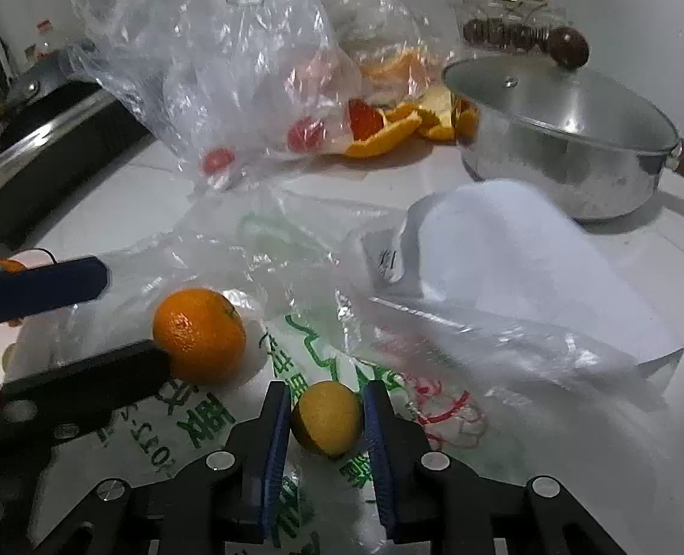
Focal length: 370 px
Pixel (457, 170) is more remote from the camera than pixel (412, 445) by 16.5 centimeters.
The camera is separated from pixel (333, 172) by 26.3 centimeters.
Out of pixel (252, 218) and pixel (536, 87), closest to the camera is pixel (252, 218).
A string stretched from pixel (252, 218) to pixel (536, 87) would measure 18.8 centimeters.
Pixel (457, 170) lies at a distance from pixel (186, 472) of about 24.7 centimeters.
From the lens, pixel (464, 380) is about 10.5 centimeters away.
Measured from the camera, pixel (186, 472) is 6.7 centimeters away.
